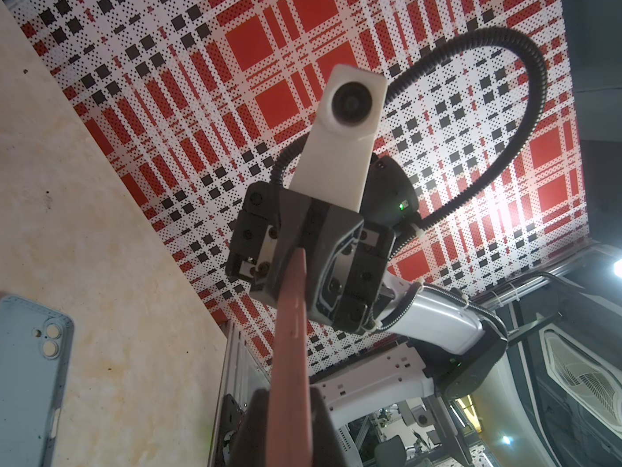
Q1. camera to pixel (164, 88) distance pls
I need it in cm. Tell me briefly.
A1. Seen from the camera, pixel (164, 88) lies at a depth of 55.9 cm.

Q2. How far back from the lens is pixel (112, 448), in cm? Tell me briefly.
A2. The camera sees pixel (112, 448) at a depth of 29.0 cm.

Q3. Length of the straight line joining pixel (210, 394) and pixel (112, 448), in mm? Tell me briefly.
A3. The distance separating pixel (210, 394) and pixel (112, 448) is roughly 227 mm.

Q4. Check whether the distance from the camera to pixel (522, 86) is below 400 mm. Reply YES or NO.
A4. NO

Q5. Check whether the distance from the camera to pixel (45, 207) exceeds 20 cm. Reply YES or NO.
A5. YES

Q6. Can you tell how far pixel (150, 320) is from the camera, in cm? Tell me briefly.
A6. Relative to the camera, pixel (150, 320) sits at a depth of 43.7 cm.

